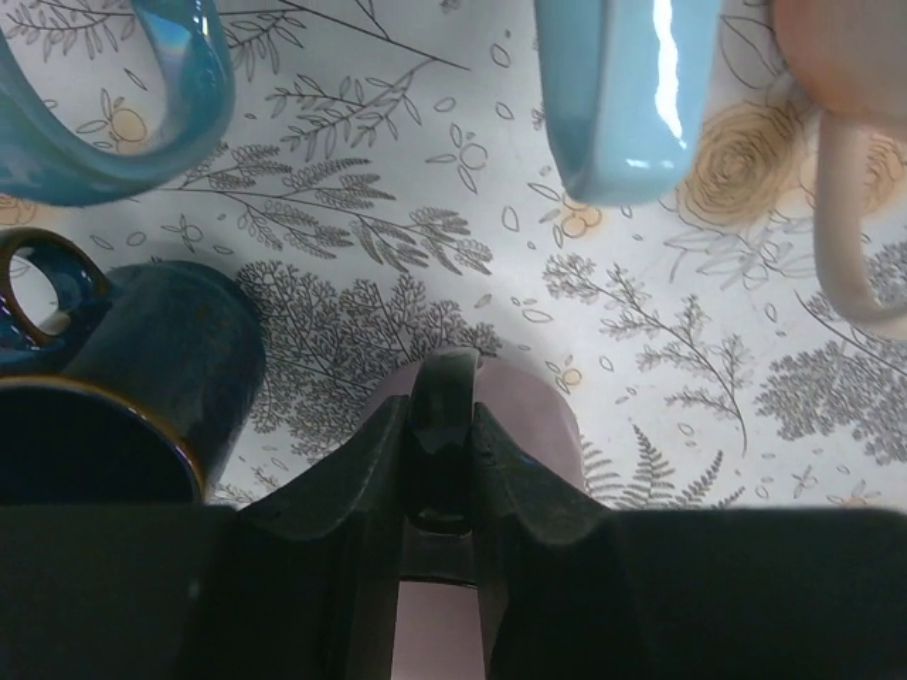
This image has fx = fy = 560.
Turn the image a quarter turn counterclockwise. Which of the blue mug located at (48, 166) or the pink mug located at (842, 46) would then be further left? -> the pink mug
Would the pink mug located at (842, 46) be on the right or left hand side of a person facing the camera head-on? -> left
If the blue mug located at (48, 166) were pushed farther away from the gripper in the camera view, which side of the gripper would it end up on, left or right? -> left
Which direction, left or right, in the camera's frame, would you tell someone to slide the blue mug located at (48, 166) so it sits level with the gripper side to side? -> right
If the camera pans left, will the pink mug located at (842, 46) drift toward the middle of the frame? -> no
